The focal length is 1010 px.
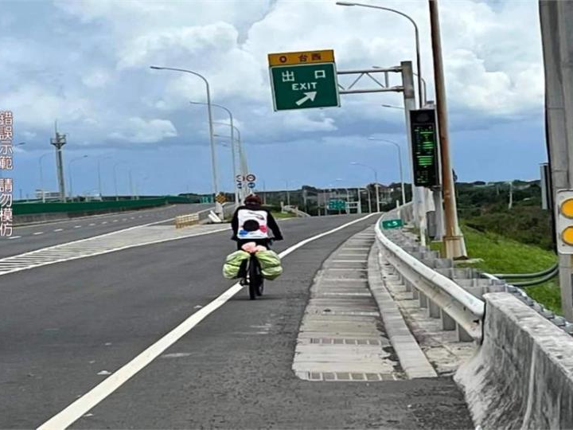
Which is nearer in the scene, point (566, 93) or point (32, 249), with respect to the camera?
point (566, 93)

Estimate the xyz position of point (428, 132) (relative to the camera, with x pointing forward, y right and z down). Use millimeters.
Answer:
(23512, 3302, -1915)

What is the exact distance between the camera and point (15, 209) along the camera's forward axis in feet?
212

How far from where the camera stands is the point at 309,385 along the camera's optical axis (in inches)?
325

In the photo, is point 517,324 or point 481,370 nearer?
point 517,324

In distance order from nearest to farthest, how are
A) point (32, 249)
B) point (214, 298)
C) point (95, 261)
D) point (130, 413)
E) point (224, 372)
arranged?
point (130, 413), point (224, 372), point (214, 298), point (95, 261), point (32, 249)

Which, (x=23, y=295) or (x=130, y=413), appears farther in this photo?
(x=23, y=295)

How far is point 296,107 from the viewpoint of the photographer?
35.3 m

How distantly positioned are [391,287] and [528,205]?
56.7 meters

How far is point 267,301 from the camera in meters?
15.1

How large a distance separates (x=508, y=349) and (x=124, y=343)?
544 cm

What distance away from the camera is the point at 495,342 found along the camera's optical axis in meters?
6.97

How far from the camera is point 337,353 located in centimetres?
1003

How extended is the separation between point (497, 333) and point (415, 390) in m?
1.14

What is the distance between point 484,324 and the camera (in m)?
7.62

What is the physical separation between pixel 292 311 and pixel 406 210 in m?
35.5

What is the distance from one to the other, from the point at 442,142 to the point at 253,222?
10396 millimetres

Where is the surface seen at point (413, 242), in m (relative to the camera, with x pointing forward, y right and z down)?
(19.68, 2.47, 0.53)

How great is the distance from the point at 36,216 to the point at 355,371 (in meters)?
62.5

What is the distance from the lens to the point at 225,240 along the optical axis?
37.2m

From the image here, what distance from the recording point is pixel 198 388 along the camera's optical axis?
26.6 ft

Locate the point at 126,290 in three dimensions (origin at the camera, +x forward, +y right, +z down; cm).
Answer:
(1734, -274, 129)

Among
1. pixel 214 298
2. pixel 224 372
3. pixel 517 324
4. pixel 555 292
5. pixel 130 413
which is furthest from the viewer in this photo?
pixel 555 292
